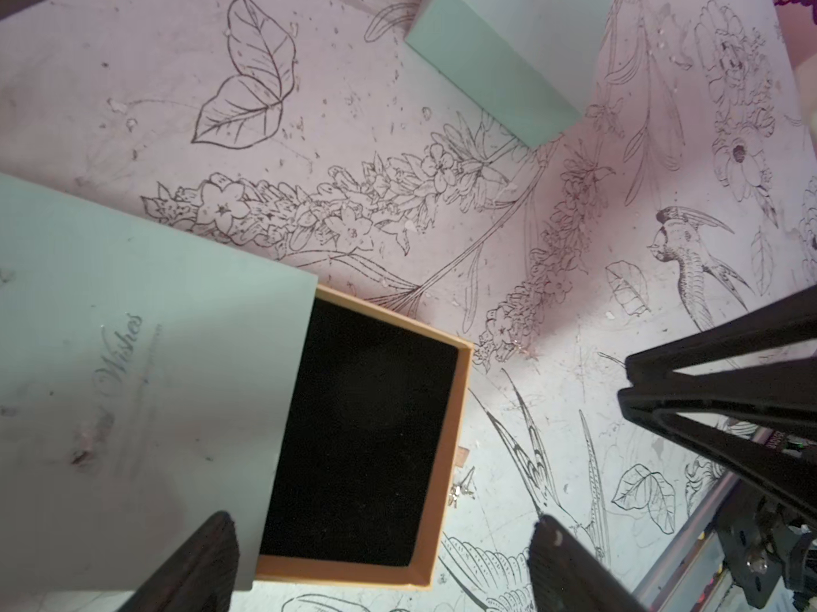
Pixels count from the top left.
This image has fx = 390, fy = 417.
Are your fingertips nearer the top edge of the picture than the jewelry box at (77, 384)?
No.
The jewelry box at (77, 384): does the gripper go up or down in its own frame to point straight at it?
Up.
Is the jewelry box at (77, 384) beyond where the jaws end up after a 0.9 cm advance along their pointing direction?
Yes.
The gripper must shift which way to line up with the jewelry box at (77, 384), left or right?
Left.
